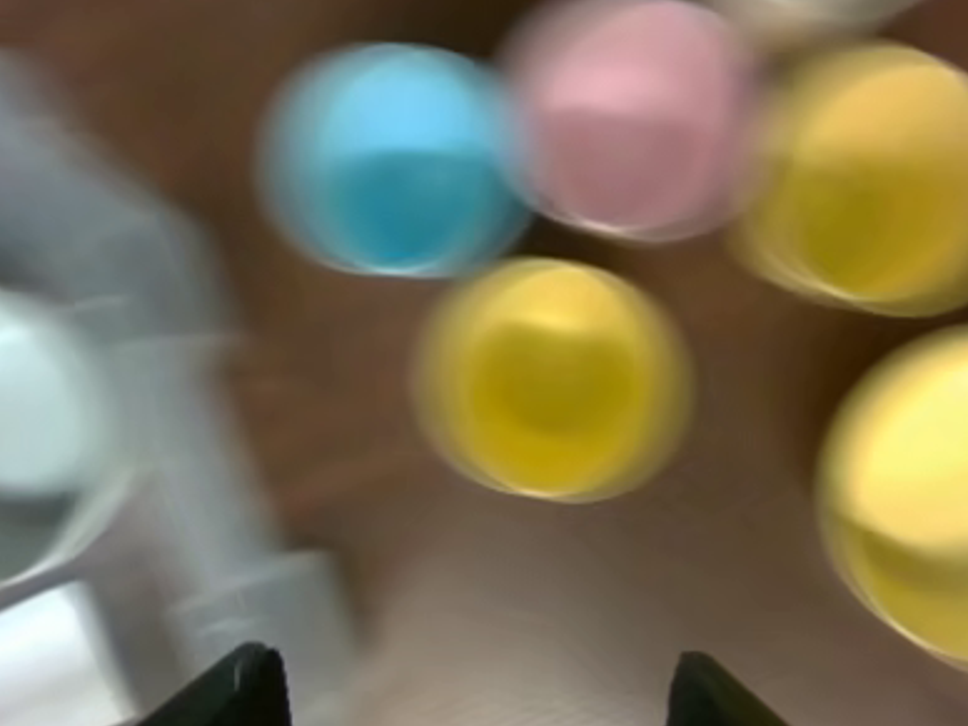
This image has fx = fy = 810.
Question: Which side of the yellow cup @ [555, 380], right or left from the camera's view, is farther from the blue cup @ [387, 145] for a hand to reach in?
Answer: right

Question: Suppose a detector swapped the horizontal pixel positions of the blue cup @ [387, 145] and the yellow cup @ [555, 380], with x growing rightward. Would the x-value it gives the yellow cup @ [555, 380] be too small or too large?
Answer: too small

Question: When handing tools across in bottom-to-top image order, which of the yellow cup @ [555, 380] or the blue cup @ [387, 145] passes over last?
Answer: the blue cup

